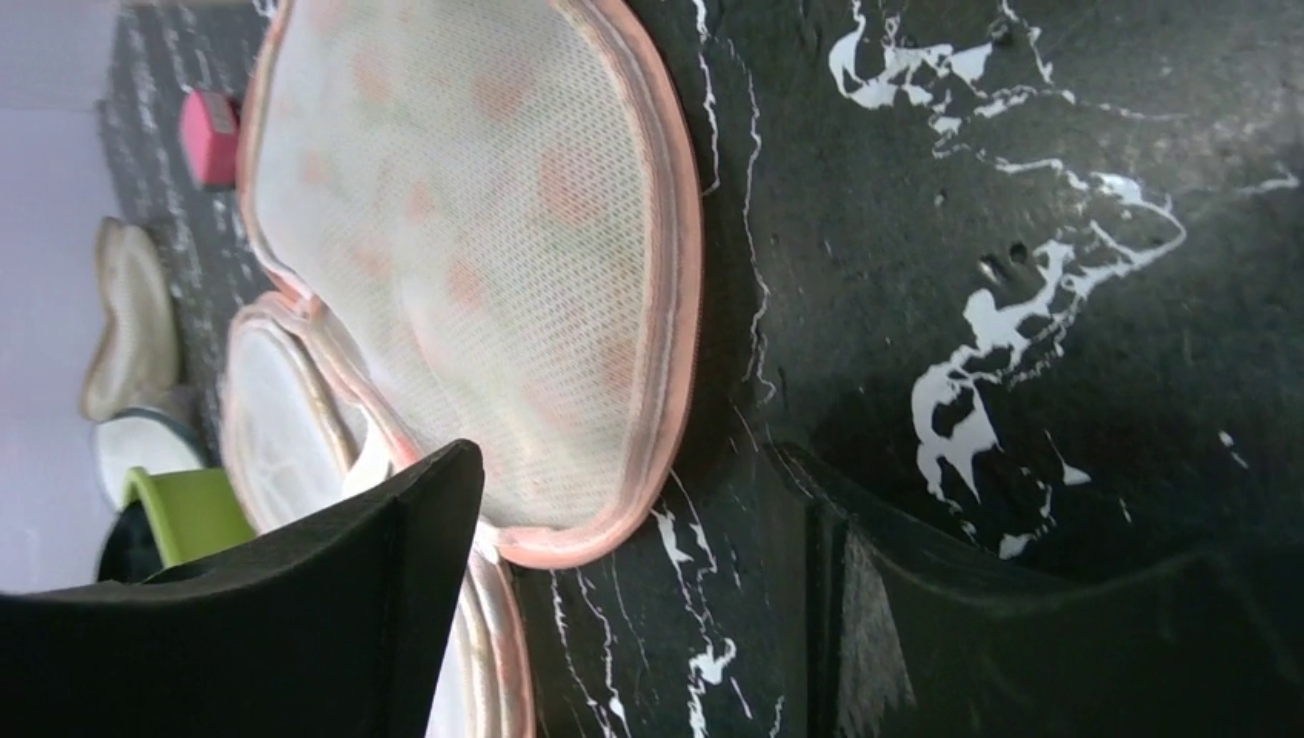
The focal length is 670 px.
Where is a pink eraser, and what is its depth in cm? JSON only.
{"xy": [209, 129], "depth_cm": 38.3}
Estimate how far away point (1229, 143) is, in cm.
9.4
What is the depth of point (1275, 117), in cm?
9.1
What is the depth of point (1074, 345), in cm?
11.2
